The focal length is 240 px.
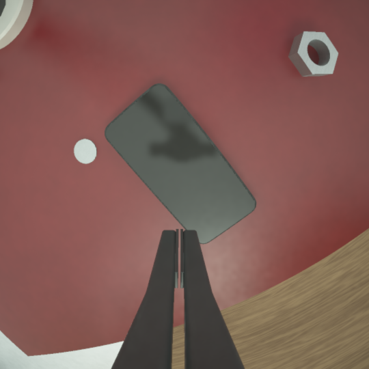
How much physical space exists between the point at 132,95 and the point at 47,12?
0.13m

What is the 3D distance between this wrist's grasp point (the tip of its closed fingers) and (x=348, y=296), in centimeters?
59.6

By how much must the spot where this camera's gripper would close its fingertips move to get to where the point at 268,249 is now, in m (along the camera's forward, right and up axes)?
(0.124, 0.093, -0.044)

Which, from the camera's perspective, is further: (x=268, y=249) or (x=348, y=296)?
(x=348, y=296)

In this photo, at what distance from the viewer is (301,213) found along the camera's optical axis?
23.2cm

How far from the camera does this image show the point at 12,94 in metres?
0.19

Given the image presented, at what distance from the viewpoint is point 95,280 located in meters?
0.26

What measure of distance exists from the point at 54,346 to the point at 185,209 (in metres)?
0.34

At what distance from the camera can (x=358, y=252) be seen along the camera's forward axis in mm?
557

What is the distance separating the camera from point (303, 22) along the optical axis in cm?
17.6

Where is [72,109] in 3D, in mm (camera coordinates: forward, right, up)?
(201, -103, 70)

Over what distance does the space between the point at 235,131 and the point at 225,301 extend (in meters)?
0.19

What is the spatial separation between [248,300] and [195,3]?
72.4cm

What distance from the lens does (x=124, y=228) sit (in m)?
0.24

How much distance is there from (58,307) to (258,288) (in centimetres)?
26.5

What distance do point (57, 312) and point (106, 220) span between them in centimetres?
18.2

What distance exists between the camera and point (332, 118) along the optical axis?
203 mm

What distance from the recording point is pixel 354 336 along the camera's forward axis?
14.42 inches

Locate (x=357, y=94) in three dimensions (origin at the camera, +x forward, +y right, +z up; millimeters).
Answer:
(195, 180, 92)

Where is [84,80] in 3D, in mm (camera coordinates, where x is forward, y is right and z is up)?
(193, -89, 95)

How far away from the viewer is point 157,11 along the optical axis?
0.18 metres
